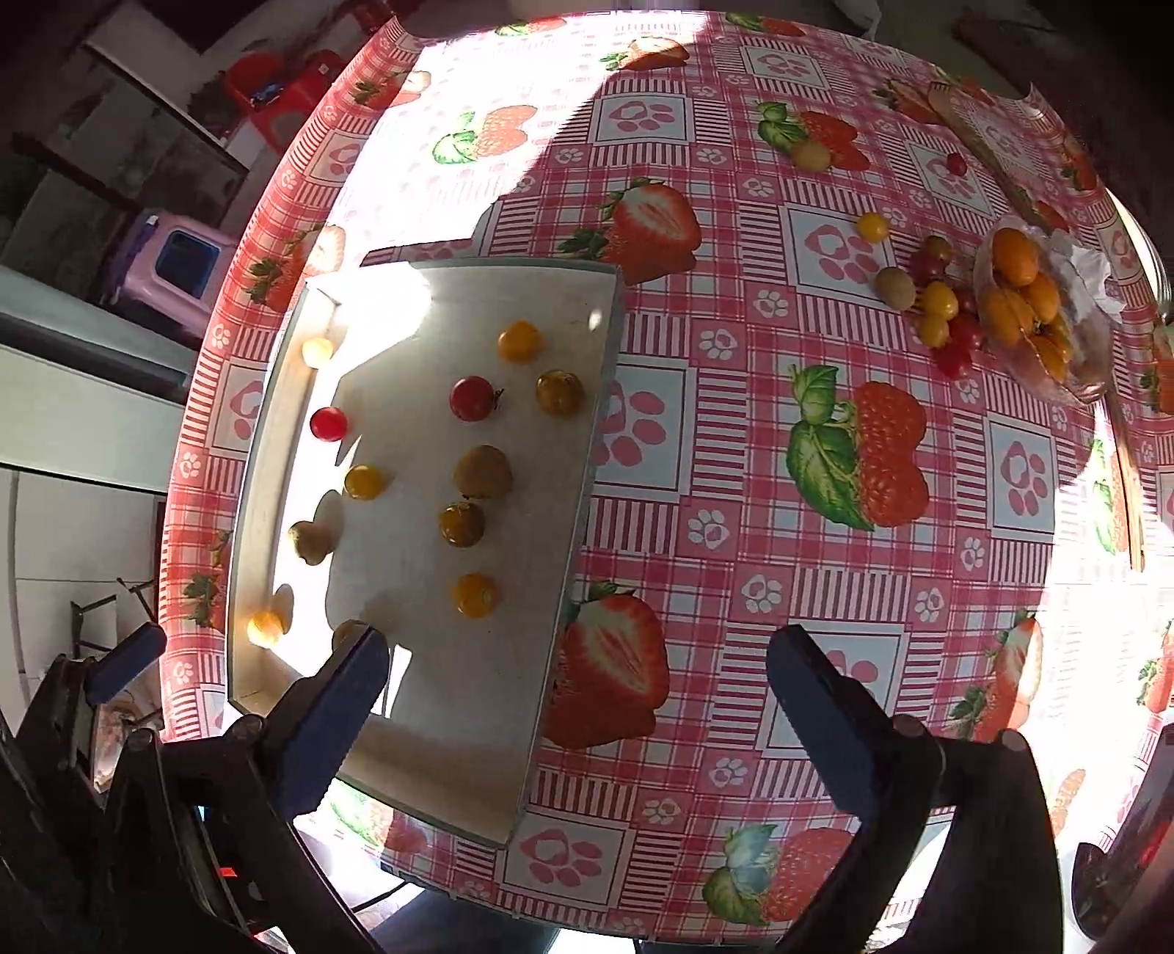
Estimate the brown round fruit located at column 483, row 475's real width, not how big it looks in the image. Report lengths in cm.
2.7 centimetres
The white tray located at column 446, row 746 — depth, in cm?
21.3 centimetres
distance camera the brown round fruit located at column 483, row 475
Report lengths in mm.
204 millimetres
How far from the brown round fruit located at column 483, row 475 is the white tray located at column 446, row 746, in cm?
14.9 centimetres
